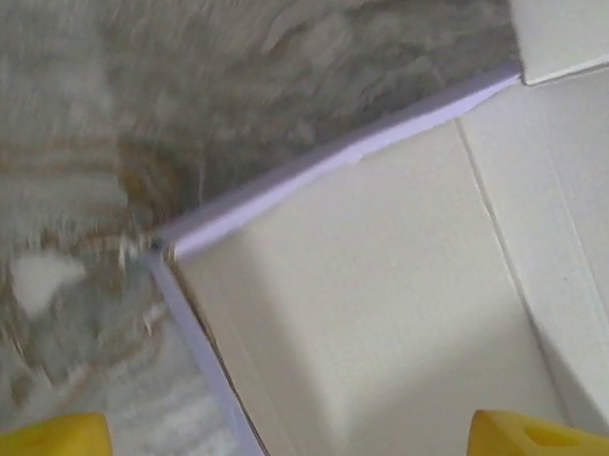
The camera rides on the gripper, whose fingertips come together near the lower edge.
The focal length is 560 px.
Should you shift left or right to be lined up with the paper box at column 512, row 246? Right.
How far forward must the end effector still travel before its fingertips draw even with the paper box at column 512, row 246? 15.0cm.
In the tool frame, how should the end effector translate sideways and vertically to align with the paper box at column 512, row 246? Right by 9.8cm and down by 3.9cm.
